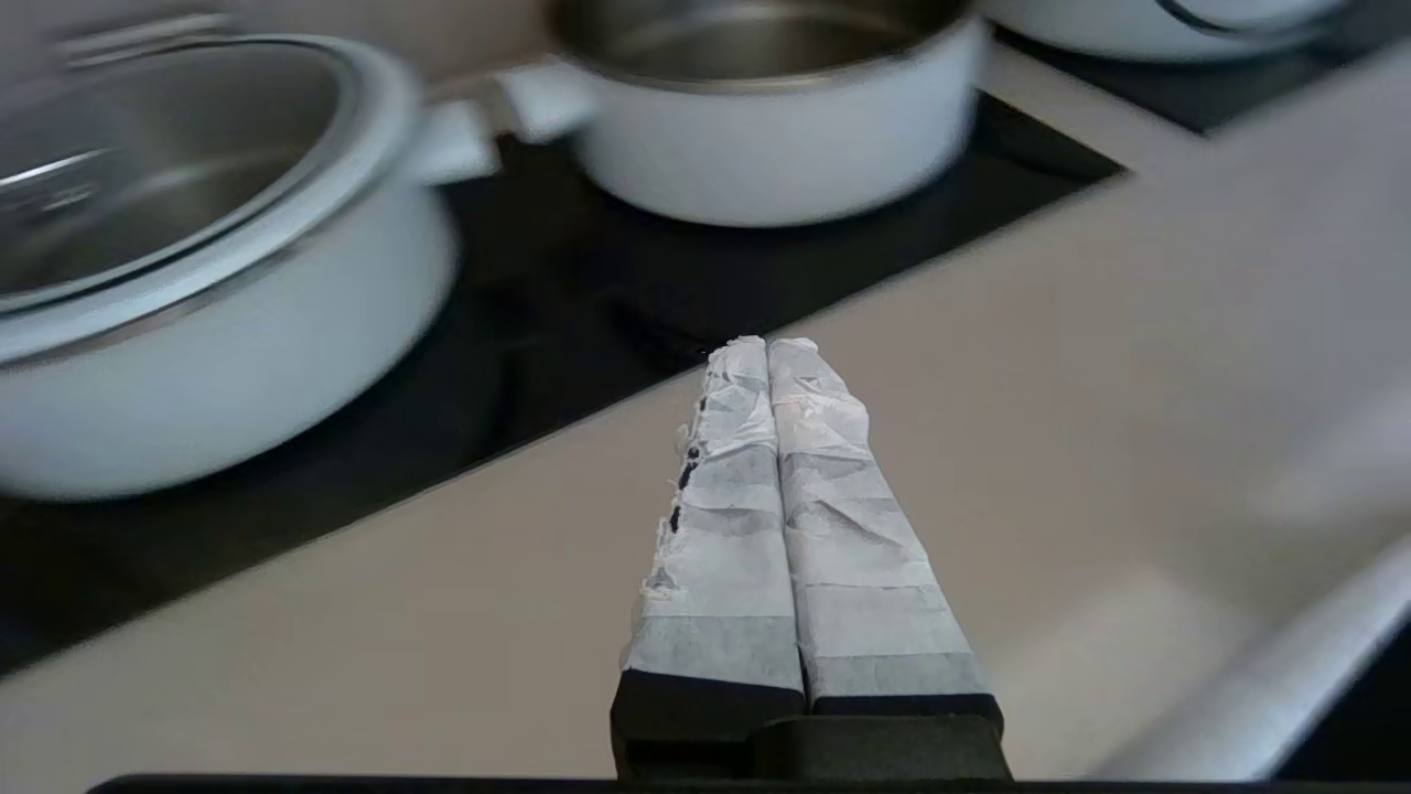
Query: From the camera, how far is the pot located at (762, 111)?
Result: 43.3 cm
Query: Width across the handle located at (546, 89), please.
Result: 5.3 cm
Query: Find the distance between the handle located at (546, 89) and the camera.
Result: 47.9 cm
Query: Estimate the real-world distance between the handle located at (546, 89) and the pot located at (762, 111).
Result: 15.3 cm
